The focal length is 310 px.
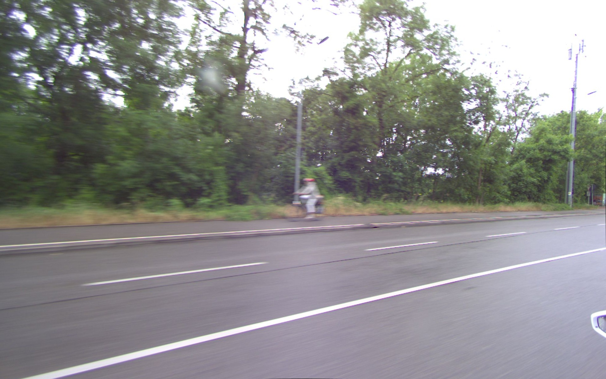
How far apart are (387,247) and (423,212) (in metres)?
11.1

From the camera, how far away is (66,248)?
7.37m

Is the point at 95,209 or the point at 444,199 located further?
the point at 444,199

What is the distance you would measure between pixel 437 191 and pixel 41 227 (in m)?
27.1

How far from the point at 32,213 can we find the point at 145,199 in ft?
12.0

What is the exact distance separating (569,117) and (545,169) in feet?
26.0

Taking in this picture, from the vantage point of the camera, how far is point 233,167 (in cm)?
1544

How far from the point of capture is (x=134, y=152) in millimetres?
12689

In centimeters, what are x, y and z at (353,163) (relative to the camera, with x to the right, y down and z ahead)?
(301, -169, 1938)

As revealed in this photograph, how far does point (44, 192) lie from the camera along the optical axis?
12248 mm

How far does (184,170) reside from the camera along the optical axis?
13705 mm

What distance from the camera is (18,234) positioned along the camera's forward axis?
8.08m

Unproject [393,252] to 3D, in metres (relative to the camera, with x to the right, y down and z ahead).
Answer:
(2.12, 1.41, 7.46)

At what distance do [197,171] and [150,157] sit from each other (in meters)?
2.03

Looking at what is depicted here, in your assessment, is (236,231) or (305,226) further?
(305,226)

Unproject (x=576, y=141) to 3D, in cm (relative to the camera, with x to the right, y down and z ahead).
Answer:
(3036, -546, 3481)

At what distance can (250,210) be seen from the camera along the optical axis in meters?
13.3

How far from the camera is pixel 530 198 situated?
103 feet

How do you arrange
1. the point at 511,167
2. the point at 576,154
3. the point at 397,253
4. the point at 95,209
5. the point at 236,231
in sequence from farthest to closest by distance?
the point at 576,154 → the point at 511,167 → the point at 95,209 → the point at 236,231 → the point at 397,253

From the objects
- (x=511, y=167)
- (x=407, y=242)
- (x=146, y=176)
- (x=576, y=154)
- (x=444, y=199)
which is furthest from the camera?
(x=576, y=154)

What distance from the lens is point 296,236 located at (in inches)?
390

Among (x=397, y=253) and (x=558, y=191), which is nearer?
(x=397, y=253)

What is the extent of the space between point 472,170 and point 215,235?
21607mm
